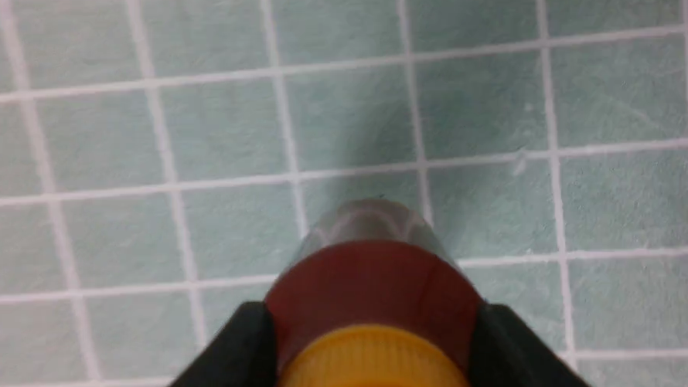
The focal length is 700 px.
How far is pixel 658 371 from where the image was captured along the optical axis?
0.260 m

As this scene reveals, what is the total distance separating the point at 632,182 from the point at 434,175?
70 millimetres

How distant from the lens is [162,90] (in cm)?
26.0

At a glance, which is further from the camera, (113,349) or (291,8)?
(113,349)

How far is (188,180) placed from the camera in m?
0.266

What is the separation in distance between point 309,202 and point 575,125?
0.100 meters

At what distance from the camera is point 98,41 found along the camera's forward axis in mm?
258

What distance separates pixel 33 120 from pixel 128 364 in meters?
0.103

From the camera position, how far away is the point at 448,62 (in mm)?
246

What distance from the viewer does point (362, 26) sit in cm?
24.6

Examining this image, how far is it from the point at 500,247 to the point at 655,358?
71 millimetres

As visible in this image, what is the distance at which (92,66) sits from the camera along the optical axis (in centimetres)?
26.0

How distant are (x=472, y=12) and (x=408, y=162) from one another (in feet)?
0.189

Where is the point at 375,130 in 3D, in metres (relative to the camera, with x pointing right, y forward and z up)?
(0.011, 0.254, 0.023)

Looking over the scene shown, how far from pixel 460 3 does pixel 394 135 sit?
0.052 metres

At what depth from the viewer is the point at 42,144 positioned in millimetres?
269

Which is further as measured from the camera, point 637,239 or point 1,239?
point 1,239

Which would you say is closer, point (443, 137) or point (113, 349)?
point (443, 137)

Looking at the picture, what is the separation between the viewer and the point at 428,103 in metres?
0.250

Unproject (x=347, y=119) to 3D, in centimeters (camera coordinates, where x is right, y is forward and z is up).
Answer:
(0.1, 25.5, 2.7)

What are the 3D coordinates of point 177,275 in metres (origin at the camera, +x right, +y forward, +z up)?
(-0.065, 0.275, -0.032)
